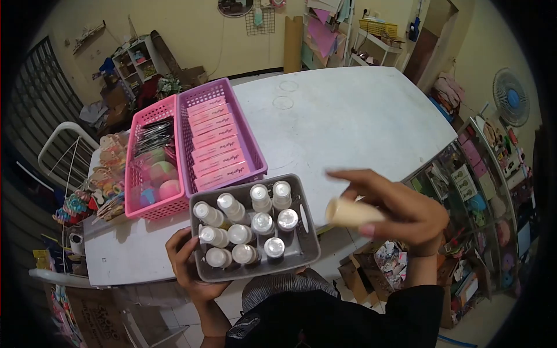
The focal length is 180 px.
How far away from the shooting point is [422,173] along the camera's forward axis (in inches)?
44.50

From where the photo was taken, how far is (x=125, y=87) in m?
1.339

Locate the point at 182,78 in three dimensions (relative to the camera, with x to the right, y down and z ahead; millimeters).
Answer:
(-1015, -1004, 1589)

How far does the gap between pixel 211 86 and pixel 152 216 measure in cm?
28.2

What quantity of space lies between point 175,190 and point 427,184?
1755mm

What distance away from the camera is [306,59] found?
182.5 centimetres

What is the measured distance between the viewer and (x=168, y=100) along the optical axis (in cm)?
31.9

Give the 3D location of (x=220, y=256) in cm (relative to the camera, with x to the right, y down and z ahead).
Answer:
(-5.7, 9.0, 16.6)

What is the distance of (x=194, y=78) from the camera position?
165.5cm

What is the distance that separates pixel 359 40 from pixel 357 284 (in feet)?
5.537

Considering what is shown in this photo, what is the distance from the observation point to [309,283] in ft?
1.372

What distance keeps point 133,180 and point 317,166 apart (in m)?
0.333

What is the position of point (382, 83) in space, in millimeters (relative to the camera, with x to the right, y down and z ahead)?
(348, -278, 451)

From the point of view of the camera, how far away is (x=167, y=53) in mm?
1372

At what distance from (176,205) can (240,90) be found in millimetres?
318

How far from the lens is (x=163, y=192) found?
227mm

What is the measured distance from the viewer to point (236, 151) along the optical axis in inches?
9.82
